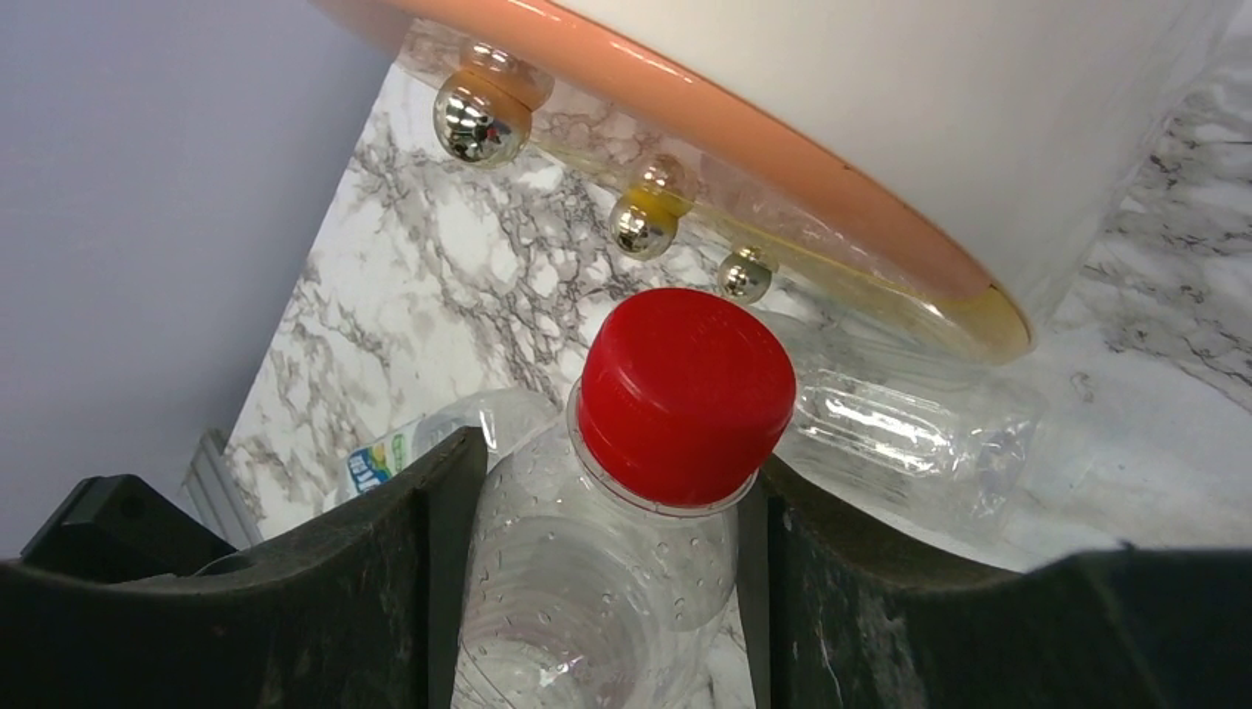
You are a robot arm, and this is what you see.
the red cap width estimate (inches)	1.4
direct distance the red cap at (x=688, y=377)–the bottle at (x=606, y=538) (inches)	1.4
